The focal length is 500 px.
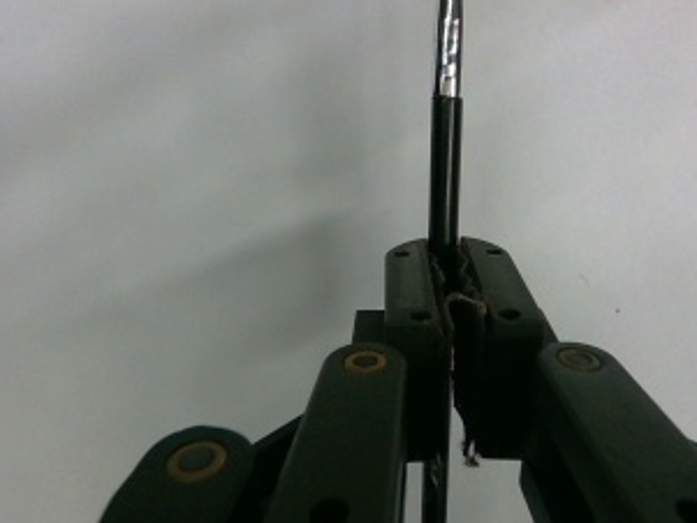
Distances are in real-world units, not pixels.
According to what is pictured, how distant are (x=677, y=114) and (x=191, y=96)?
13.7 cm

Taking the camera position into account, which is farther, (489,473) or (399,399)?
(489,473)

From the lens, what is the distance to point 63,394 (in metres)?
0.152

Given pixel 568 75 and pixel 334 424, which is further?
pixel 568 75

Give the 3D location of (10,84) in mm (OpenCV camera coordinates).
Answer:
(-91, -48, 145)

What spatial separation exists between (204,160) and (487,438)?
0.105 meters

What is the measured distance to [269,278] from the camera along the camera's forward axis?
146 mm

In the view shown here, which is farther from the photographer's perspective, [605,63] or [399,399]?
[605,63]

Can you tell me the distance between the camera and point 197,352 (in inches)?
5.85

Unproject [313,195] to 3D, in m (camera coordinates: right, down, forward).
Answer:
(-0.009, -0.018, 0.143)

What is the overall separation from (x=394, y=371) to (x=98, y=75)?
4.85 inches

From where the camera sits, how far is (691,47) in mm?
134

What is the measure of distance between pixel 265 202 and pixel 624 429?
11.0cm

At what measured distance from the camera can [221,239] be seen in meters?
0.145

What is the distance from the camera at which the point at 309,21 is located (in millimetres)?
139

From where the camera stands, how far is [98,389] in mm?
151

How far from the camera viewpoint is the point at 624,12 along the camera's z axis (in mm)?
134

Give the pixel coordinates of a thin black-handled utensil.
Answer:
(443, 151)
